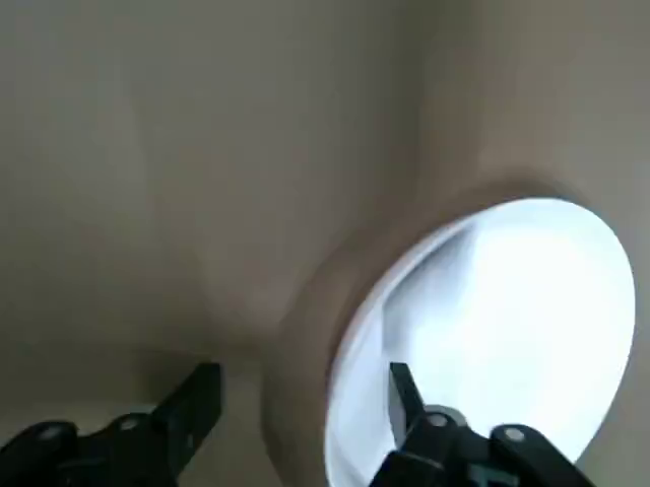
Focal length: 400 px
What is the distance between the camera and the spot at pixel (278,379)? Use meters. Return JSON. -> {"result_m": 0.16}
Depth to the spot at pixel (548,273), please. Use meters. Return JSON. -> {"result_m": 0.19}
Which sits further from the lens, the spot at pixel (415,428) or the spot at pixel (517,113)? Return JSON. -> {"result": "spot at pixel (517,113)"}
